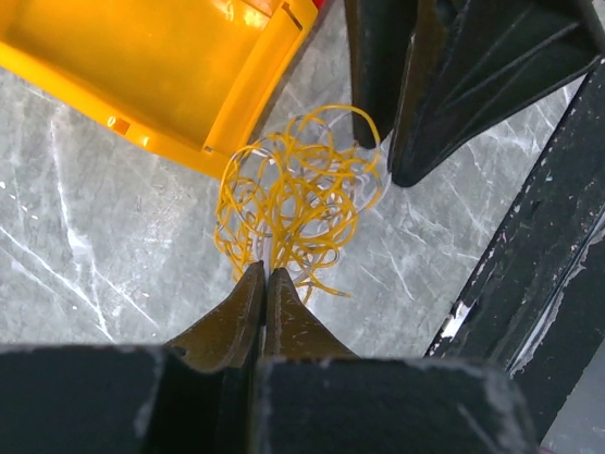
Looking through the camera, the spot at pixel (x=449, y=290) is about 32.2 cm away.
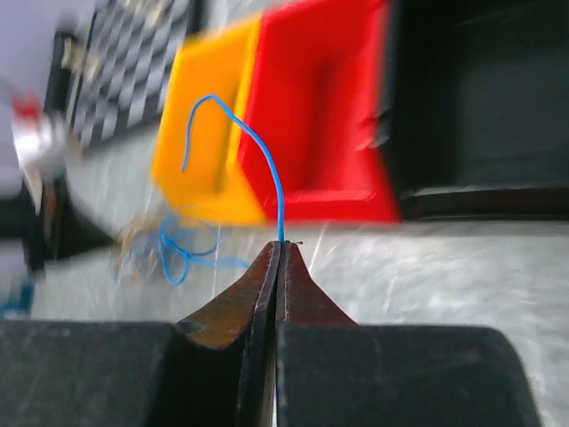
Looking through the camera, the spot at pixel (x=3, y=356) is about 3.3 cm away.
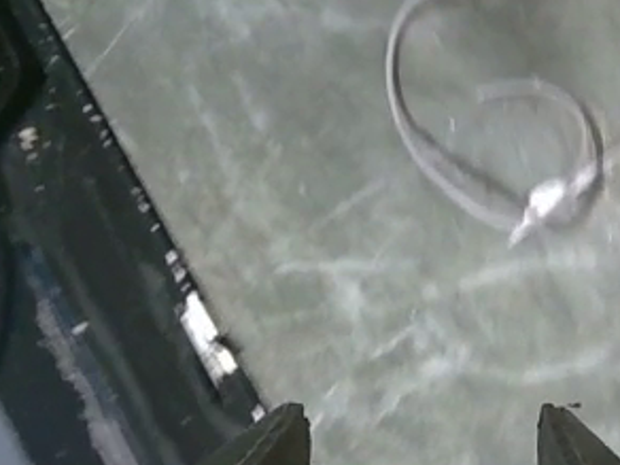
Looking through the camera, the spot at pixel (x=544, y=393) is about 20.9 cm away.
